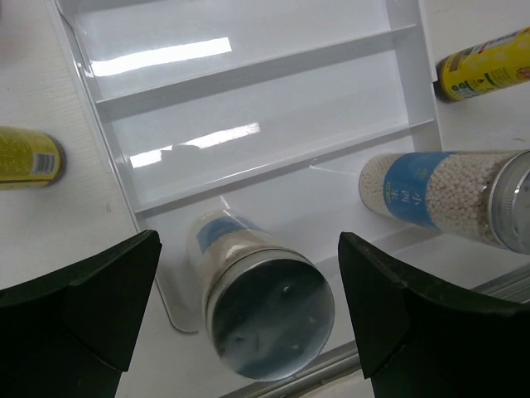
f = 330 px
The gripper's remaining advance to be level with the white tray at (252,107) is 15.6 centimeters.
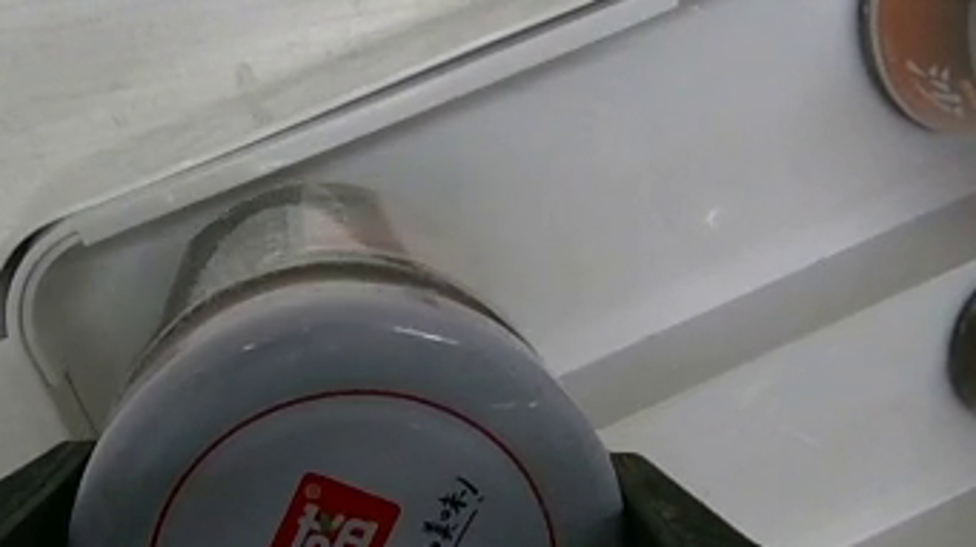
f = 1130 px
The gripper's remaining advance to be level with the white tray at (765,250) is 10.7 centimeters.
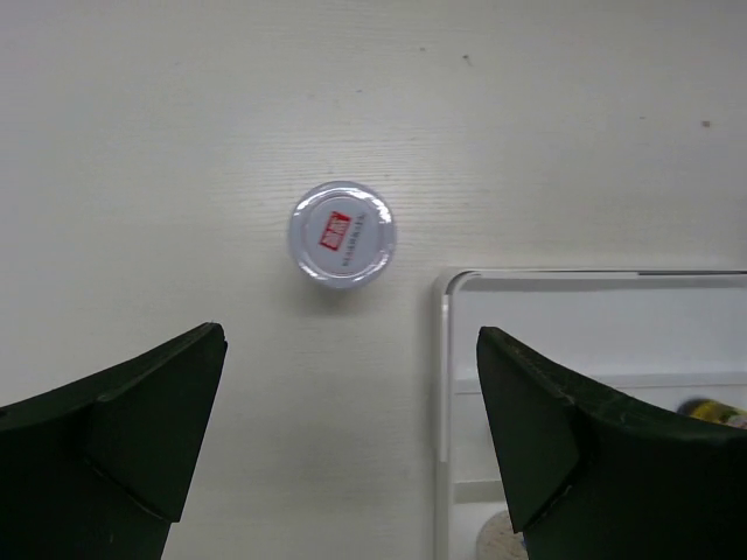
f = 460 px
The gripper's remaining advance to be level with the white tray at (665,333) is 12.0 centimeters.
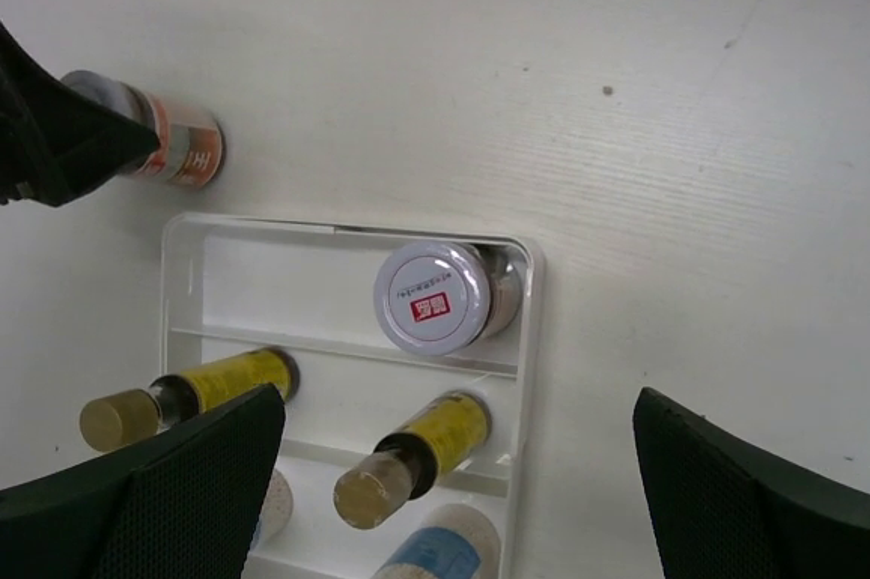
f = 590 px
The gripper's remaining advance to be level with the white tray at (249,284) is 22.7 centimeters.
